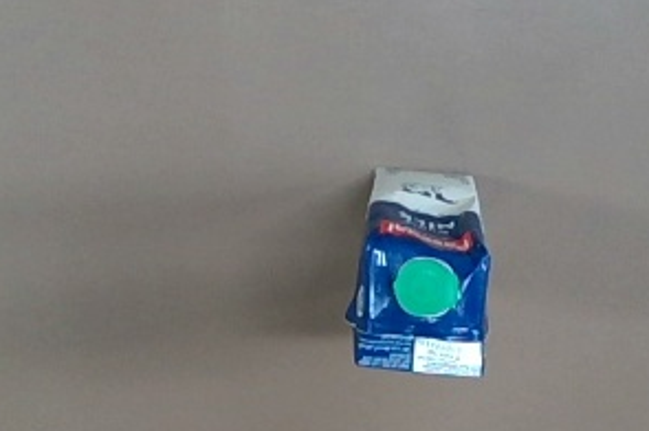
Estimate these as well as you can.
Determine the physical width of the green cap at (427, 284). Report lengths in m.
0.034
